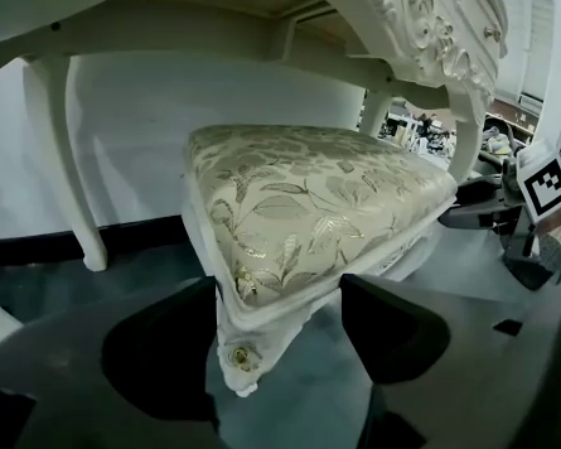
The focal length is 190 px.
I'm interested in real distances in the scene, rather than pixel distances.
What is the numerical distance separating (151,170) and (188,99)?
20.4 cm

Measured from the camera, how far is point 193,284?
0.261 ft

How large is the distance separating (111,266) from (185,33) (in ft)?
2.035

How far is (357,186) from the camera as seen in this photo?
117mm

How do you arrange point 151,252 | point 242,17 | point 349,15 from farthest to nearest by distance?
point 151,252 > point 242,17 > point 349,15

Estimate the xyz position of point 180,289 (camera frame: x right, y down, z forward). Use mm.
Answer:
(-40, 28, 73)

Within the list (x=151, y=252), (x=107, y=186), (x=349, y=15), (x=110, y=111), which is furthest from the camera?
(x=151, y=252)

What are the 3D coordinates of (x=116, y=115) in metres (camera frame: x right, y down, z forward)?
(-0.364, -0.222, 0.293)

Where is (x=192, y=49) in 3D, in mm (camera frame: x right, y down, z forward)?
(-169, -319, 243)

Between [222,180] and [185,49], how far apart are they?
13.85 inches

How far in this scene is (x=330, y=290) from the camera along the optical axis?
0.092m

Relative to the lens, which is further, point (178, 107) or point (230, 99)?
point (230, 99)

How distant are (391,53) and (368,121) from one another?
1.982 ft

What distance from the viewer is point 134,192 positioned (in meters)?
0.426

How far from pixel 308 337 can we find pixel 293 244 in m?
0.430

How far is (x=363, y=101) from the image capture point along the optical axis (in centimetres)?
59.4

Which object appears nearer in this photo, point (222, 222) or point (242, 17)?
point (222, 222)

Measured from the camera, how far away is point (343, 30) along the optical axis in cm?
24.9

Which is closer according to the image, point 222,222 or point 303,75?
point 222,222

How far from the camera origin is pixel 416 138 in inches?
154.59

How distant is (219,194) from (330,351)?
45.5 centimetres

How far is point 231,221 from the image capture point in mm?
93

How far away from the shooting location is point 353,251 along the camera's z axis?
0.101 m
